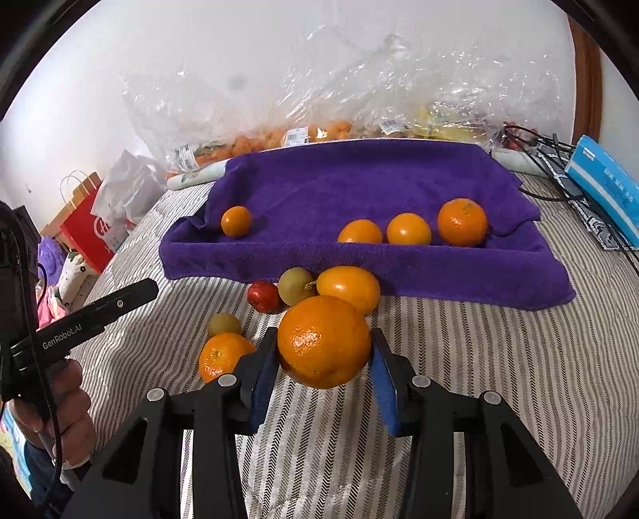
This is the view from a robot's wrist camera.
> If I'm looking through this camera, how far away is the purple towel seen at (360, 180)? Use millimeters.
About 277 mm from the camera.
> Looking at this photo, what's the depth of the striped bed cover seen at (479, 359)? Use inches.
It's 4.9 in away.
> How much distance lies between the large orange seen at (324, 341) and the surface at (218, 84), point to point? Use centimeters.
The distance is about 46.8 cm.
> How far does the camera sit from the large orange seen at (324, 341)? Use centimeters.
It's about 9.4 cm away.
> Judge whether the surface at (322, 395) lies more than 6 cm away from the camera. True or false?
true
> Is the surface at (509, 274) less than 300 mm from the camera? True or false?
true
